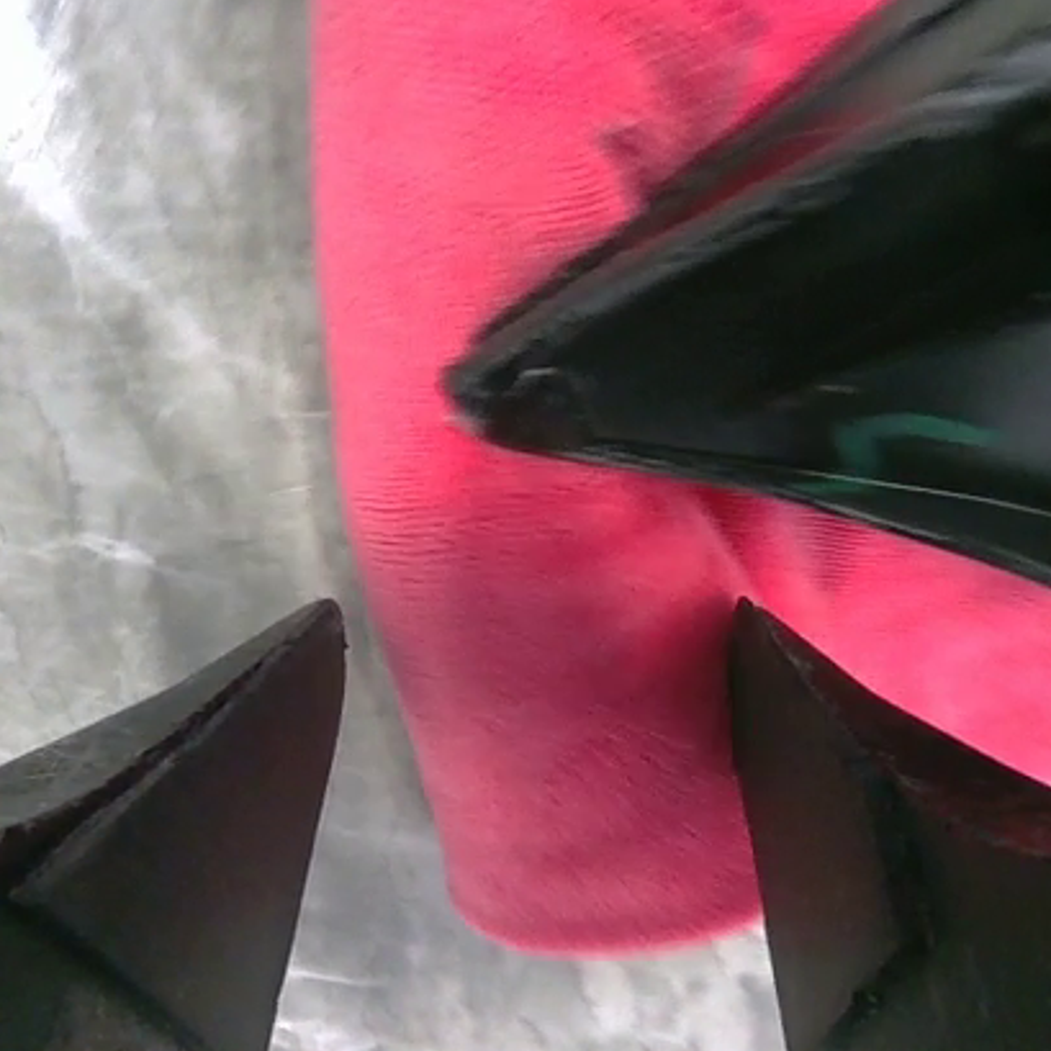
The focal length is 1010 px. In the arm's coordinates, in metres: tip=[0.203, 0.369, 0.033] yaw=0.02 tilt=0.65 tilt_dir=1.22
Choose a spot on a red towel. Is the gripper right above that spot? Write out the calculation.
Red towel: at (528, 47)
Going straight down, the gripper lands at: (532, 628)
Offset right in the picture ≈ 0.000 m
Offset up in the picture ≈ 0.078 m
Picture right, in the arm's axes = (cos(yaw), sin(yaw)) = (cos(0.02), sin(0.02)) = (1.000, 0.020)
Picture up, in the arm's axes = (-sin(yaw), cos(yaw)) = (-0.020, 1.000)
Move = offset right × picture right + offset up × picture up = 0.000 × (1.000, 0.020) + 0.078 × (-0.020, 1.000) = (-0.002, 0.078) m
New position = tip + move = (0.203, 0.369) + (-0.002, 0.078) = (0.201, 0.447) m
Length of the move = √((-0.002)² + 0.078²) = 0.078 m
Lined up (within 0.02 m)? 0.078 ≥ 0.02, so no
